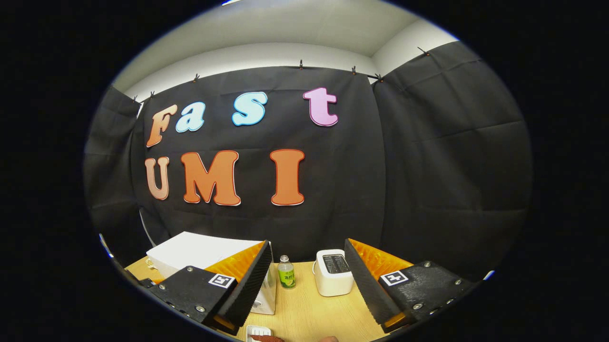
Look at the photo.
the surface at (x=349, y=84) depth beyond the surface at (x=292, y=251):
13.2 cm
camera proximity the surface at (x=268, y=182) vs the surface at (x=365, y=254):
the surface at (x=365, y=254)
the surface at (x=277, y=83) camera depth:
72.2 cm
